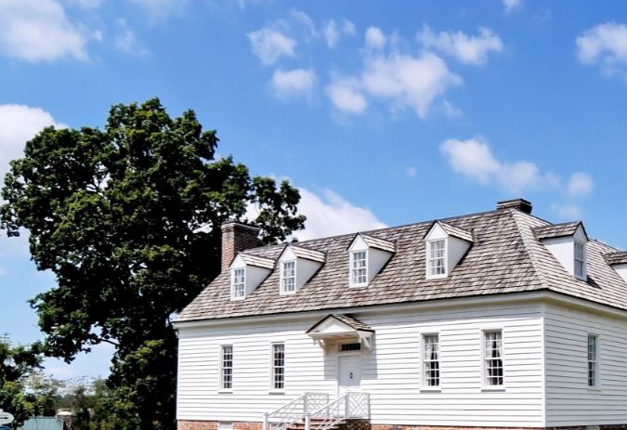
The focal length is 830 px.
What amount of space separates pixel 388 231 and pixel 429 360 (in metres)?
5.96

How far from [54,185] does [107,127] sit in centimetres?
393

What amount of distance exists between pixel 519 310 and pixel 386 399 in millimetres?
5345

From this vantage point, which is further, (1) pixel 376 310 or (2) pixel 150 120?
(2) pixel 150 120

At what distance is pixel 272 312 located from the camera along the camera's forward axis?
29.4m

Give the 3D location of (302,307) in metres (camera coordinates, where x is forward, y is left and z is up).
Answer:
(28.83, 0.38, -3.23)

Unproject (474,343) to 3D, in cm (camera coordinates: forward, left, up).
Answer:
(2418, -473, -378)

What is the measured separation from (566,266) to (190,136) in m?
23.0

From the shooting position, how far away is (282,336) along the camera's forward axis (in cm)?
2935

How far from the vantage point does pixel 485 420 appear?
23577 mm

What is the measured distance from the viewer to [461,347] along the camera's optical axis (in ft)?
80.0

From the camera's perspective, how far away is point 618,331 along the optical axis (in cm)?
2702

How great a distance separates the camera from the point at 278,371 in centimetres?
2949

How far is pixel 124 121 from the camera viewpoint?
43706 millimetres

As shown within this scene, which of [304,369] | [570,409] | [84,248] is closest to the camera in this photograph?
[570,409]

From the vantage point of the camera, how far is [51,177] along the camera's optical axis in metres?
42.6

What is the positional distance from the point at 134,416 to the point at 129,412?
638 millimetres

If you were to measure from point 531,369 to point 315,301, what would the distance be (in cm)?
858

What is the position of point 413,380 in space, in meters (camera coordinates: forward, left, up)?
(25.35, -3.09, -5.10)

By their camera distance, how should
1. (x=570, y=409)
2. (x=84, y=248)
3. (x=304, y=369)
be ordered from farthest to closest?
(x=84, y=248)
(x=304, y=369)
(x=570, y=409)

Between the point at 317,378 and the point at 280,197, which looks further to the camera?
the point at 280,197

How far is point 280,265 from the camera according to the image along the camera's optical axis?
31.2m

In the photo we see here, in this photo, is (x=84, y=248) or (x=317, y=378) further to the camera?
(x=84, y=248)
